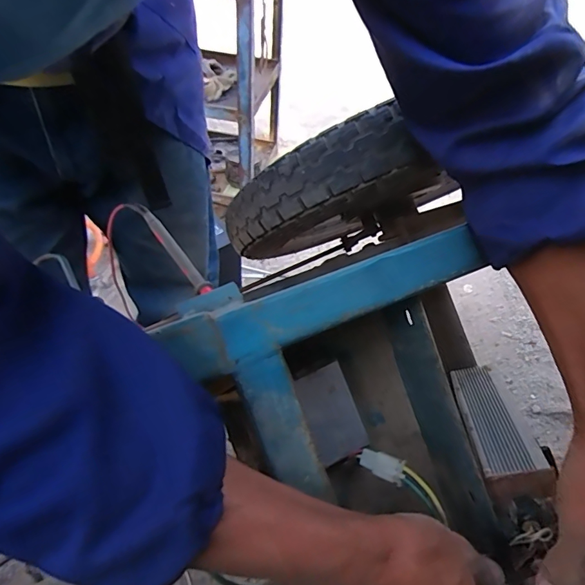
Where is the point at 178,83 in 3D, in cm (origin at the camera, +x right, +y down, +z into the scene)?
(-15.1, -27.6, 57.7)

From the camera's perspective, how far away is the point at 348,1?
223.7 centimetres

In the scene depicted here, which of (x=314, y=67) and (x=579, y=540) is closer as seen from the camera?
(x=579, y=540)

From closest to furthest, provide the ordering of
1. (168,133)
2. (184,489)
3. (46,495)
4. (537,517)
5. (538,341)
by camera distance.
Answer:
(46,495), (184,489), (537,517), (168,133), (538,341)

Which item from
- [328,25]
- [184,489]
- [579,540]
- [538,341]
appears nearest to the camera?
[184,489]

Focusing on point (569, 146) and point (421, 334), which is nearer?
point (569, 146)

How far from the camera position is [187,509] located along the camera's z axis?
8.32 inches

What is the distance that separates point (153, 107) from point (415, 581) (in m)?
0.562

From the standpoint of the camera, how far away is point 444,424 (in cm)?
38.5

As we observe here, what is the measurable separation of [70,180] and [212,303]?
1.196ft

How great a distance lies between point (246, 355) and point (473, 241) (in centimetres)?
19.3

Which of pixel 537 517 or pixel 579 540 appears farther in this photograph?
pixel 537 517

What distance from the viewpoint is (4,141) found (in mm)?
518

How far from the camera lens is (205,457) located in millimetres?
225

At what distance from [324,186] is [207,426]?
0.834ft

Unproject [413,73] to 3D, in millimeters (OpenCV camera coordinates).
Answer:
(82, -149, 296)

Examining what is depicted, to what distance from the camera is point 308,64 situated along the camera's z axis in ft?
7.884

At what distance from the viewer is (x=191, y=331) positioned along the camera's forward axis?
290 mm

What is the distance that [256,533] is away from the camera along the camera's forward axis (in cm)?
23.2

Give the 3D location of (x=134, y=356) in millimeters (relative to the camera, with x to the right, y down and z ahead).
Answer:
(-85, 35, 237)

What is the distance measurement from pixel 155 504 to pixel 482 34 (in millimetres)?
315

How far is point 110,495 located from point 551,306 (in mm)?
298

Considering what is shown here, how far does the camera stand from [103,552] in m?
0.201
